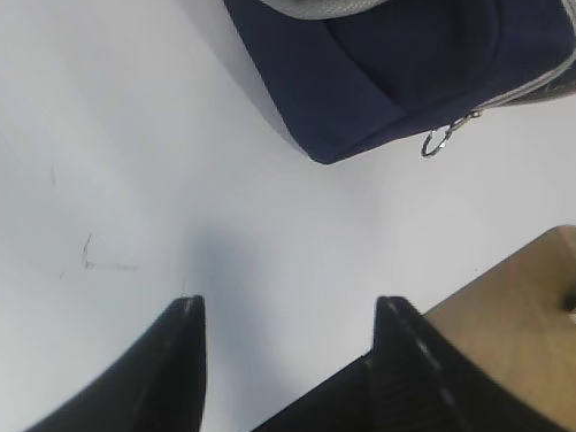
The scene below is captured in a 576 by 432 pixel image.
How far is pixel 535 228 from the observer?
1.504 feet

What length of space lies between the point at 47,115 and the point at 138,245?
0.10m

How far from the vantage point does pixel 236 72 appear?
0.38 m

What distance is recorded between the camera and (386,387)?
10.9 cm

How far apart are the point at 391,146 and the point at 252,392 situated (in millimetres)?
200

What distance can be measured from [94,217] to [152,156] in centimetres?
5.2

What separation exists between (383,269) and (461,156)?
0.356 ft

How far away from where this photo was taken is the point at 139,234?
1.188 ft

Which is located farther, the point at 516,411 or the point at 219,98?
the point at 219,98

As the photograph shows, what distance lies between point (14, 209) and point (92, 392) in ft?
0.97

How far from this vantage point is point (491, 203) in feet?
1.46

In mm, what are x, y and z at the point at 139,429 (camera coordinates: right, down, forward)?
(-19, 27, 73)

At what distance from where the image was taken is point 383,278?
1.362ft

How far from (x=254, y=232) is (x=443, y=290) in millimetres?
153

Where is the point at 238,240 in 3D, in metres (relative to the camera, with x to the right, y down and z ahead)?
(-0.033, 0.017, 0.382)

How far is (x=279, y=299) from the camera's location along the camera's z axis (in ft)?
1.28

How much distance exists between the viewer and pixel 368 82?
25.4 centimetres

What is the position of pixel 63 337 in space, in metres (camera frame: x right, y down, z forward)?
(-0.137, 0.074, 0.350)

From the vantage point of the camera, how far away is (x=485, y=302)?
0.45m

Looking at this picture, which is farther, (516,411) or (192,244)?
(192,244)
